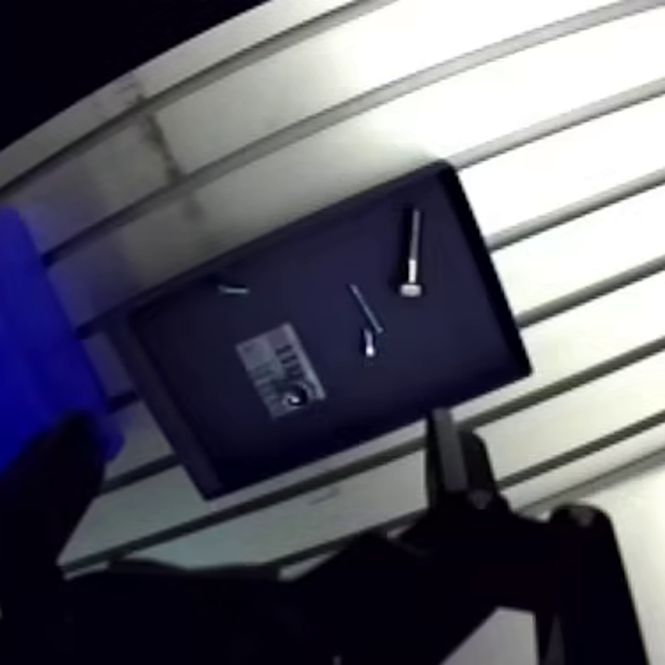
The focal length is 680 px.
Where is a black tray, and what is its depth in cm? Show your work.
Pixel: (241, 428)
Edge pixels: (150, 404), (492, 265)
Apparent size = sqrt((492 - 150)^2 + (404 - 265)^2) = 369 px
Physical size ≈ 20.8 cm
Depth = focal length * physical size / apparent size = 680 * 20.8 / 369 = 38.3 cm
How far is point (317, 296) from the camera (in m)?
0.379
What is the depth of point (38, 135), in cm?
34.8
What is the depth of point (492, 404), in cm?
41.2
